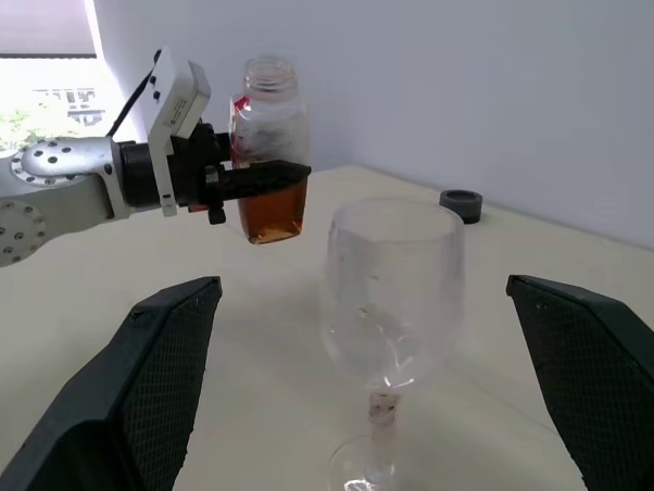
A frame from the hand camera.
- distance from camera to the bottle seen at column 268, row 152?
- 0.304 m
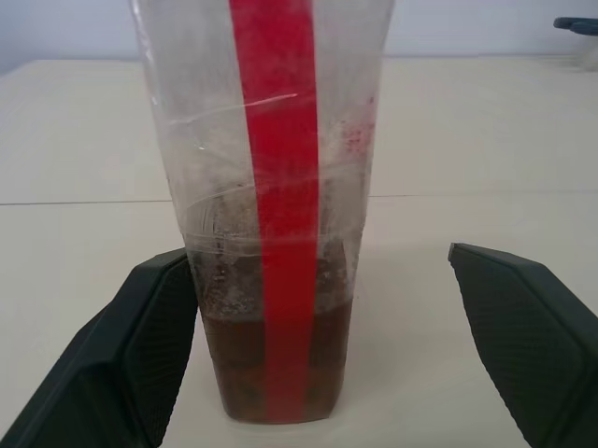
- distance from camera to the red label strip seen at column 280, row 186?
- 0.073 m
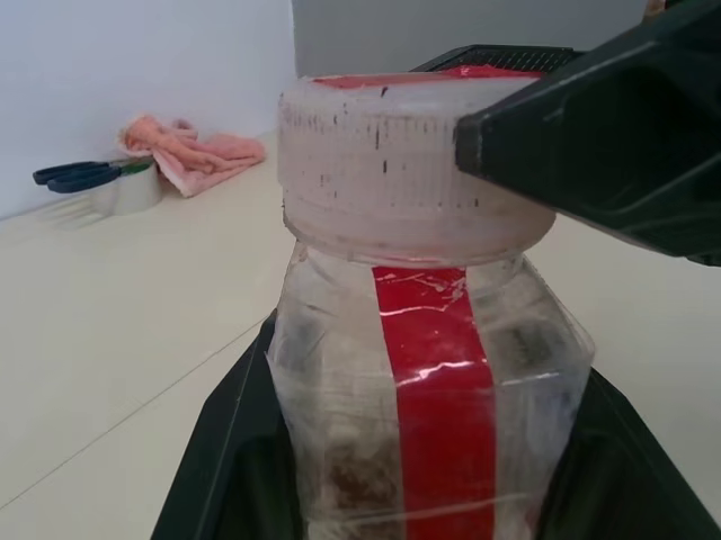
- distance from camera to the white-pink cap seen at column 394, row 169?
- 0.054 m
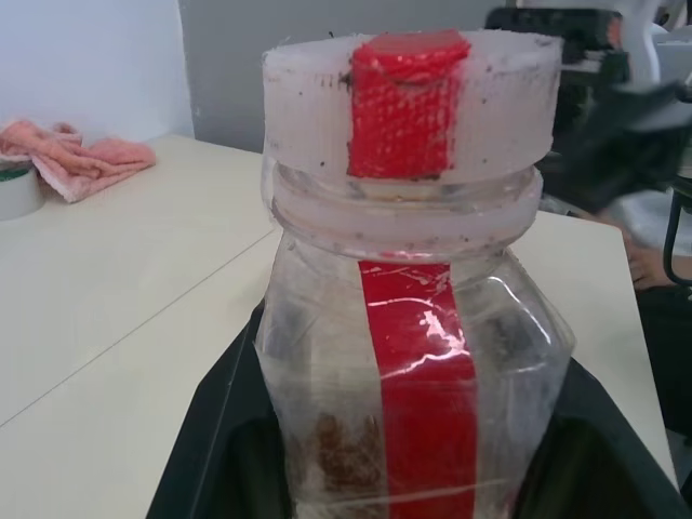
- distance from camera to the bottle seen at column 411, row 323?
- 0.058 m
